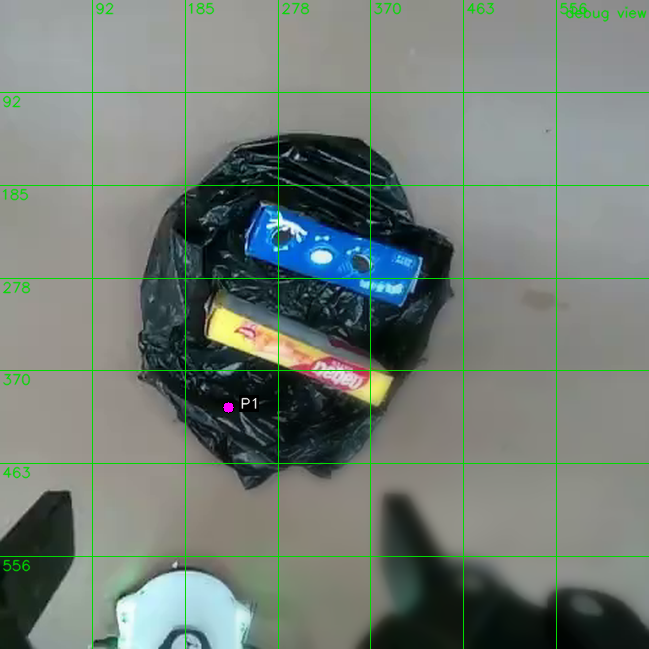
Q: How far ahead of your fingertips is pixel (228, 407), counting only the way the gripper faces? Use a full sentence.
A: Counting only the direction the gripper points, pixel (228, 407) is ahead of the jaw tips by 433 millimetres.
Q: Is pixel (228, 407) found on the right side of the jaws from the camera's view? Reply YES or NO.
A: NO
